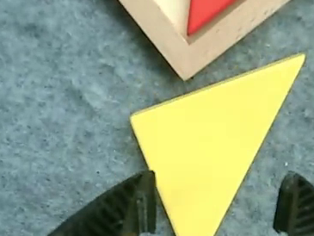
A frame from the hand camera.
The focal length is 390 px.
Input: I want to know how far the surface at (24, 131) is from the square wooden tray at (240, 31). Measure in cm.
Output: approx. 9.3 cm
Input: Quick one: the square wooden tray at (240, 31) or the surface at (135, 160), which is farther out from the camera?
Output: the surface at (135, 160)
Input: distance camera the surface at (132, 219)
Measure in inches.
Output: approx. 4.2 in
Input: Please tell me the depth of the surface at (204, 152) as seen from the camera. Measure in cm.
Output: approx. 14.6 cm
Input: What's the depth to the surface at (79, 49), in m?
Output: approx. 0.151 m
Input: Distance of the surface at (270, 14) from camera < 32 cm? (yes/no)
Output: yes
